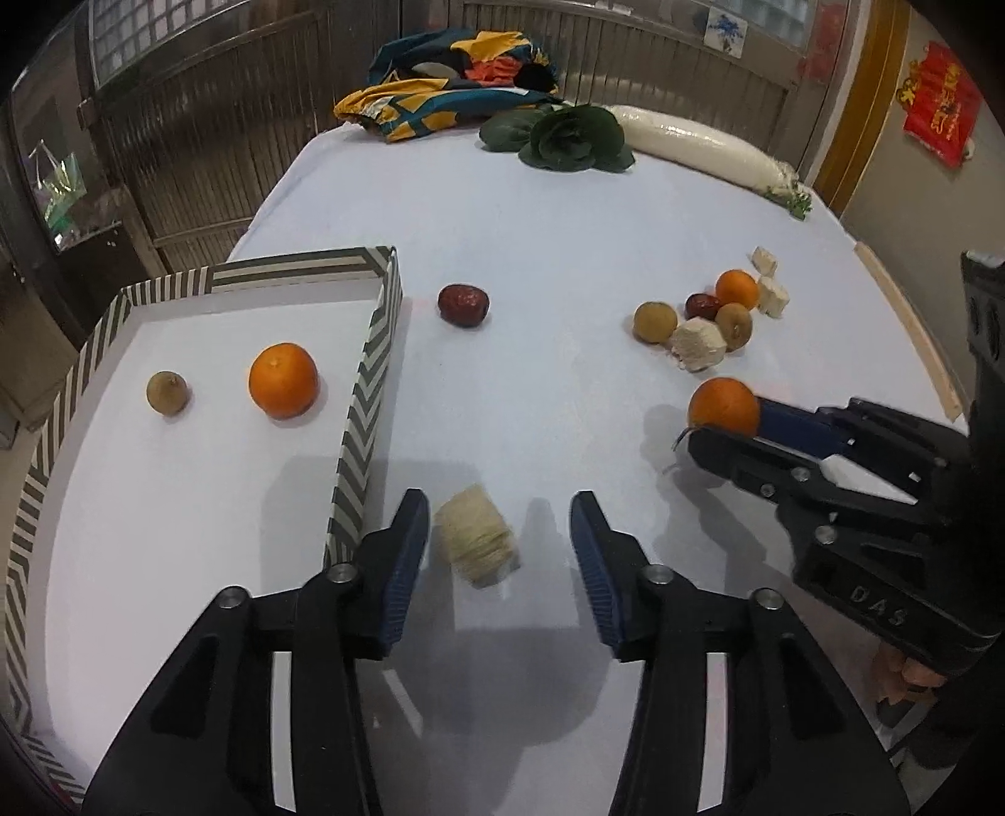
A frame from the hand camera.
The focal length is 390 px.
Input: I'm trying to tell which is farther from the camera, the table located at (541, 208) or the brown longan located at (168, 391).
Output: Probably the table.
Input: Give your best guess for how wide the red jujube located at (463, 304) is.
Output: Close to 2.7 cm.
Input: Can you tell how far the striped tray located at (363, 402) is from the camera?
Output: I'd estimate 13.9 cm.
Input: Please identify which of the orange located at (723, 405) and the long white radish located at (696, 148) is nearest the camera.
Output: The orange.
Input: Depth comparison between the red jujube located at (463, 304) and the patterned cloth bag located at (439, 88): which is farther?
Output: Looks like the patterned cloth bag.
